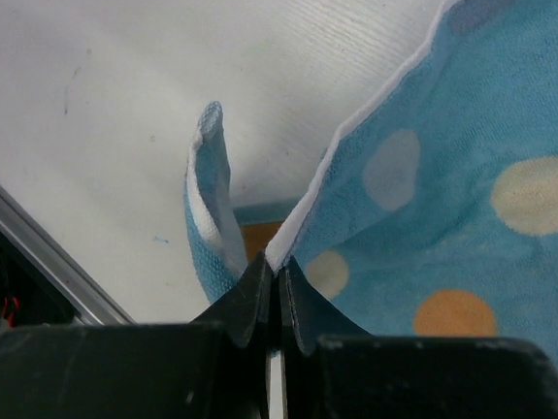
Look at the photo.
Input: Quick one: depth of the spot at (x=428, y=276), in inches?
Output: 8.7 inches
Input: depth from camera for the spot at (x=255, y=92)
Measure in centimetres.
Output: 25.5 centimetres
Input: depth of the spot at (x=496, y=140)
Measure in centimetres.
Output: 19.8 centimetres
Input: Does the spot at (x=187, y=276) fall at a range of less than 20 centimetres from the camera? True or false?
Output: false
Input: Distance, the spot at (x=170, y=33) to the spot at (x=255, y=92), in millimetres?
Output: 82 millimetres
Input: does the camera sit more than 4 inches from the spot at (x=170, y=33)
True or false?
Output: true
